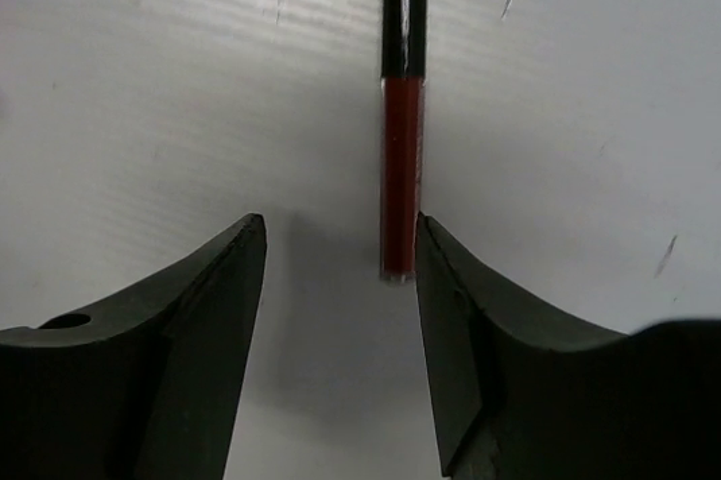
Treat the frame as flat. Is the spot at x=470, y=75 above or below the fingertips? above
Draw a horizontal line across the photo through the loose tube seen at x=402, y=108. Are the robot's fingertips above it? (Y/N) N
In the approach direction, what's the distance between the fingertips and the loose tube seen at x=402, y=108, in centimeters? 3.5 cm
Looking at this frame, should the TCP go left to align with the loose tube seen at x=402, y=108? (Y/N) N
